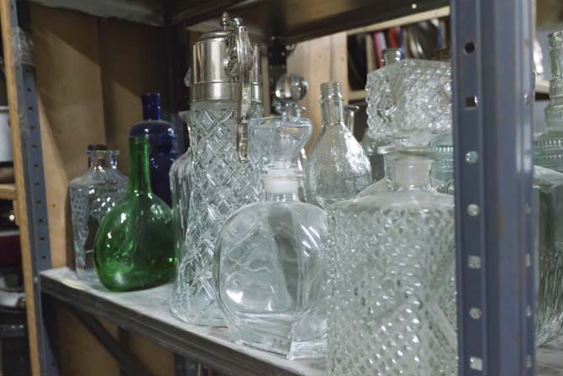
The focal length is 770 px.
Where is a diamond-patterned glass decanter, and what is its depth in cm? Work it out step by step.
Location: (216, 160)
Endpoints: (196, 321), (234, 18)
Size in pixels = √((234 − 196)² + (321 − 18)²) = 305 px
True size ≈ 30.4 cm
Distance = focal length × true size ÷ size in pixels = 770 × 30.4 ÷ 305 = 76.7 cm
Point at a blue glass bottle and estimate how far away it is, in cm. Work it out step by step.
Location: (157, 144)
Endpoints: (149, 92), (169, 205)
Size in pixels = √((169 − 149)² + (205 − 92)²) = 115 px
True size ≈ 14.0 cm
Distance = focal length × true size ÷ size in pixels = 770 × 14.0 ÷ 115 = 93.7 cm
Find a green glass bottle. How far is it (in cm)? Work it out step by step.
Location: (136, 232)
Endpoints: (131, 289), (144, 138)
Size in pixels = √((144 − 131)² + (289 − 138)²) = 152 px
True size ≈ 17.0 cm
Distance = focal length × true size ÷ size in pixels = 770 × 17.0 ÷ 152 = 86.1 cm
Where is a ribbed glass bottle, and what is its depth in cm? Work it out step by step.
Location: (94, 204)
Endpoints: (79, 277), (104, 145)
Size in pixels = √((104 − 79)² + (277 − 145)²) = 134 px
True size ≈ 16.4 cm
Distance = focal length × true size ÷ size in pixels = 770 × 16.4 ÷ 134 = 94.2 cm
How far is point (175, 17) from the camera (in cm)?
104.4
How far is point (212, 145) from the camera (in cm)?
77.4
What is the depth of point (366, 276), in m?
0.60
